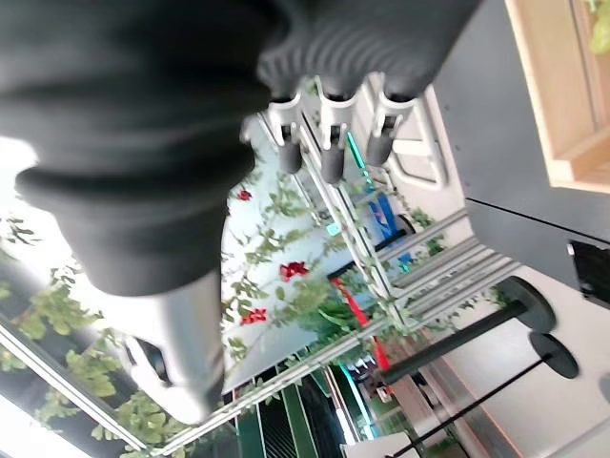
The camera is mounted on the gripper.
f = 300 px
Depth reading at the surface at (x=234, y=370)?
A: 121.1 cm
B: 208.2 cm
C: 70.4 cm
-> A
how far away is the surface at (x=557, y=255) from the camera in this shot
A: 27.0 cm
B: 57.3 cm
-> B
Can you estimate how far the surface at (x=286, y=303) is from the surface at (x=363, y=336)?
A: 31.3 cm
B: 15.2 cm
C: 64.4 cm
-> A
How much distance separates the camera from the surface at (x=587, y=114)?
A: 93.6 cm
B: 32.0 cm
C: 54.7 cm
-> B
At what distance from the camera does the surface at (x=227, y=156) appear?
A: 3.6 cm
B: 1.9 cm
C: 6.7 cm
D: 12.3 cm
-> C
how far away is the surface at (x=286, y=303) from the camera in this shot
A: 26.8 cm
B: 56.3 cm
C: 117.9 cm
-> C
